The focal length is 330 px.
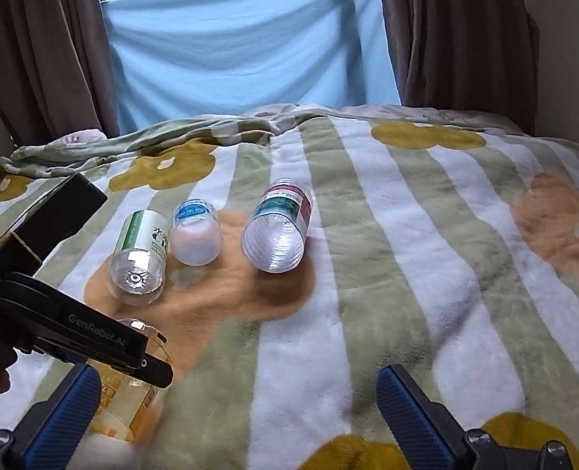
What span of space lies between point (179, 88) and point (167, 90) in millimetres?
48

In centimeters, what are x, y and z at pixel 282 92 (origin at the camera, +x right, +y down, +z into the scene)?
(-1.1, -53.3, 115.2)

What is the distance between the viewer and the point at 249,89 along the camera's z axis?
1.126m

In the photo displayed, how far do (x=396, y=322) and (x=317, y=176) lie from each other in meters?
0.308

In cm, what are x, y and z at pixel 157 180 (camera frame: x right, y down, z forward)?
(-24.8, -10.9, 58.9)

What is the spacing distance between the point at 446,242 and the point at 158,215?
1.098 ft

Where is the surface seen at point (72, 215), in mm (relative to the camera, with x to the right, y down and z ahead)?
(-118, -14, 153)

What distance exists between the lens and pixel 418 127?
1.927 feet

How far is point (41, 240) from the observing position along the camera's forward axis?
5.23 inches

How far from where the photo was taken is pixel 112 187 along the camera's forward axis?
1.945 feet

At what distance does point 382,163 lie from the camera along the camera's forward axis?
0.502 m

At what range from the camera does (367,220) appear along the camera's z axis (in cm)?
40.0

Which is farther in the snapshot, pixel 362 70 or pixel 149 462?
pixel 362 70

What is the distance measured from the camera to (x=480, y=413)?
171mm

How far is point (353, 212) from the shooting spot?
1.380ft

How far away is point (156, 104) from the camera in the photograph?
1.105m

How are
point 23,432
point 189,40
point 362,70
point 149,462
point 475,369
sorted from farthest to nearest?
point 362,70, point 189,40, point 475,369, point 149,462, point 23,432

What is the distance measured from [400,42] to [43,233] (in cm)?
114.6

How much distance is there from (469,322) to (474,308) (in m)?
0.018

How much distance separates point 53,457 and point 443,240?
38.1 cm

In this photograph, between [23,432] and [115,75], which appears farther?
[115,75]

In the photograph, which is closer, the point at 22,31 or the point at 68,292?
the point at 68,292

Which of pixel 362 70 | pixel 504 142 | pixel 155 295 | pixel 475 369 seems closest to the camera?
pixel 475 369
